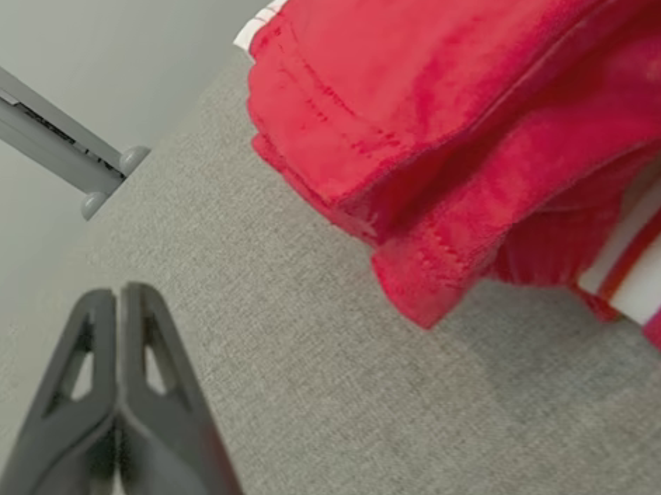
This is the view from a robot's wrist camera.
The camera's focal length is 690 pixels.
Between the point at (590, 205) and the point at (270, 278), the nearer to the camera turns out to be the point at (590, 205).
Along the viewing axis, the point at (48, 21) lies beyond the point at (475, 415) by 37.0 cm.
From the lens, the point at (181, 163) is about 38.7 cm away.
The distance between the lens and the point at (556, 487) is 17.2 cm.
From the look of it, the point at (453, 240) is 15.4 cm from the camera.
